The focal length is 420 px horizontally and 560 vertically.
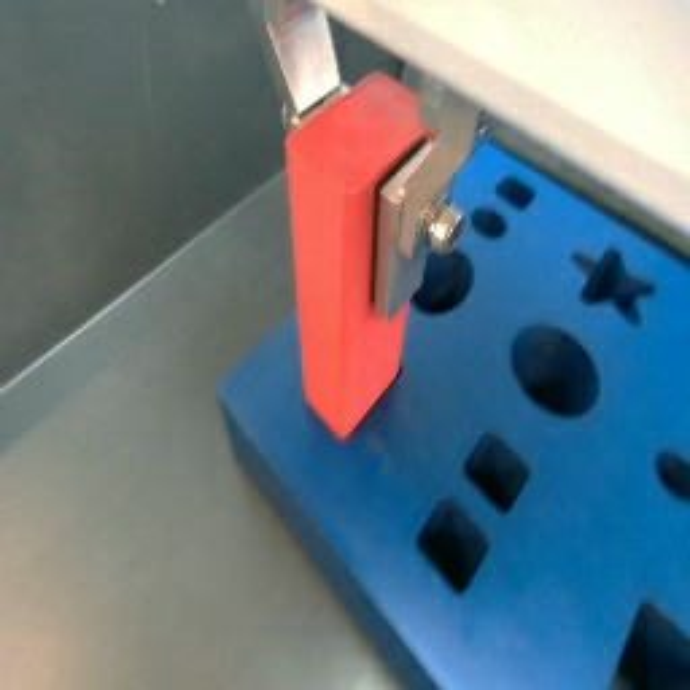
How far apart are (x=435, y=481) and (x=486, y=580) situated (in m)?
0.035

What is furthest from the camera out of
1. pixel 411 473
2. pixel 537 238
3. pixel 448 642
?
pixel 537 238

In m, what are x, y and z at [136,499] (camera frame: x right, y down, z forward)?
(-0.109, 0.063, 0.226)

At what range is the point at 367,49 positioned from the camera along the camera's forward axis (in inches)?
15.67

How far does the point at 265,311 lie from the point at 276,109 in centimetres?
14.1

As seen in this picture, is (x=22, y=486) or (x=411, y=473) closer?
(x=411, y=473)

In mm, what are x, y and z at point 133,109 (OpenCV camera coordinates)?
(-131, -113, 267)

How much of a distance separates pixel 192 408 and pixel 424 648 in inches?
6.50

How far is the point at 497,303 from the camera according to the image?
230 millimetres

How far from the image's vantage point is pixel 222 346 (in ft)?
0.903

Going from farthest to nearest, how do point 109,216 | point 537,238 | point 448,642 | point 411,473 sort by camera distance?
point 109,216
point 537,238
point 411,473
point 448,642

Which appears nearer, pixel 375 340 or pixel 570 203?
pixel 375 340

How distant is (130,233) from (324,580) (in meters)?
0.217

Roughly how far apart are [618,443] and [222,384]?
187 mm

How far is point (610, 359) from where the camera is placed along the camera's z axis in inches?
8.42

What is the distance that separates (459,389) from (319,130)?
124 millimetres

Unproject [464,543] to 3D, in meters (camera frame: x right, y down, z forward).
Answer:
(0.057, 0.067, 0.189)

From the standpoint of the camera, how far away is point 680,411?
0.201 metres

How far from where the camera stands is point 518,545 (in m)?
0.170

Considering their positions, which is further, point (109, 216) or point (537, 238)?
point (109, 216)

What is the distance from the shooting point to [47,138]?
0.238 meters

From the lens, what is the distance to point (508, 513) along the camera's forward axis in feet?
0.579

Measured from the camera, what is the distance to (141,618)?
0.654 ft
